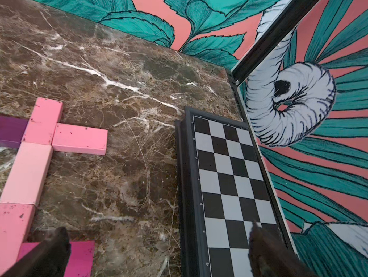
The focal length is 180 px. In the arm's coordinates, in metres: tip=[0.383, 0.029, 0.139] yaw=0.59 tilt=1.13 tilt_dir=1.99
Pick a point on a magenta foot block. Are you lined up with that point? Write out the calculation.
Magenta foot block: at (82, 259)
Where the gripper would land if lowered straight down: (118, 254)
Error right in the picture ≈ -0.036 m
Error up in the picture ≈ -0.006 m
Picture right, in the arm's axes = (cos(yaw), sin(yaw)) = (cos(0.59), sin(0.59)) = (0.831, 0.556)
Picture up, in the arm's axes = (-sin(yaw), cos(yaw)) = (-0.556, 0.831)
Move = error right × picture right + error up × picture up = -0.036 × (0.831, 0.556) + (-0.006) × (-0.556, 0.831) = (-0.027, -0.025) m
Target = tip + move = (0.383, 0.029) + (-0.027, -0.025) = (0.356, 0.004) m
Length of the move = √((-0.027)² + (-0.025)²) = 0.037 m
Lined up (within 0.02 m)? 0.037 ≥ 0.02, so no
